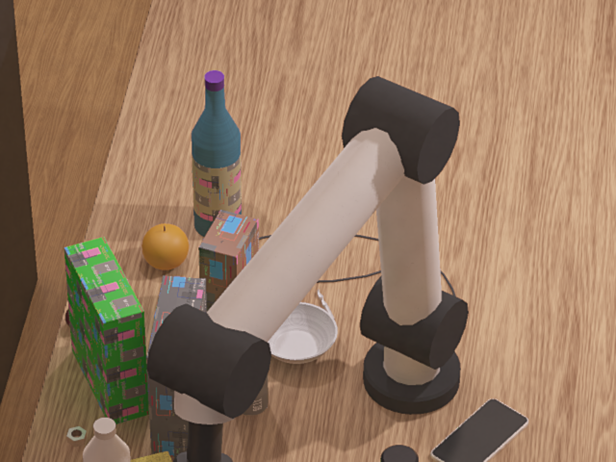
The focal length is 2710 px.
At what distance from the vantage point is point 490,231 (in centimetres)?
426.5

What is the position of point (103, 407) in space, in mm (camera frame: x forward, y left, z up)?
(3959, 299, -258)

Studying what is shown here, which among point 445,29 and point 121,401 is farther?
point 445,29

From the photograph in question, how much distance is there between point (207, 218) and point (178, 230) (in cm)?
6.6

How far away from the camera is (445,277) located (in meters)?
4.182

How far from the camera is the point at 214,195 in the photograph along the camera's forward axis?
4184mm

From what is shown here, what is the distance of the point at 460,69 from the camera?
179.49 inches

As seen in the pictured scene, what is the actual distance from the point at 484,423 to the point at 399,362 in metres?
0.153

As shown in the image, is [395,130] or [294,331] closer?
[395,130]

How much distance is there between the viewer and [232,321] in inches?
135.90

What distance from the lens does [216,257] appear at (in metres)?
3.991

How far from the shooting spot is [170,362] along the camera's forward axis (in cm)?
343.6

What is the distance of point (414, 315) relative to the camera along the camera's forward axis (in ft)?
12.670

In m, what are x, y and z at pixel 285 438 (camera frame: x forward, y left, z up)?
(3.938, 0.033, -0.302)

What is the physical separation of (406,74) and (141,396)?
0.892 meters

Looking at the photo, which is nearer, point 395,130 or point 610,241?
point 395,130

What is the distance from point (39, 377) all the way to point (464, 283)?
1.382 meters
